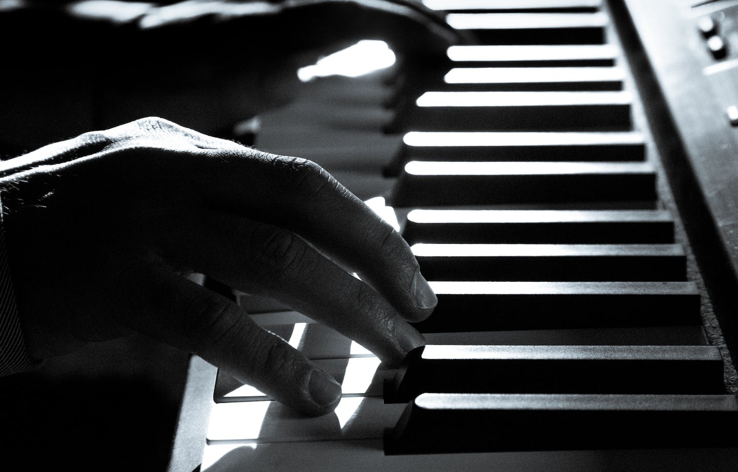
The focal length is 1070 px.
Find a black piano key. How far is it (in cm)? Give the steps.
Pixel: (558, 371)
Edge pixels: (387, 382), (721, 368)
Size in pixels = sqrt((721 - 387)^2 + (382 - 368)^2) = 334 px
Real size ≈ 9.0 cm
Depth = focal length * real size / size in pixels = 1070 * 9.0 / 334 = 28.8 cm
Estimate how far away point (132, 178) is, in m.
0.32
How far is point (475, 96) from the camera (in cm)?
41.7
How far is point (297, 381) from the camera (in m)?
0.29
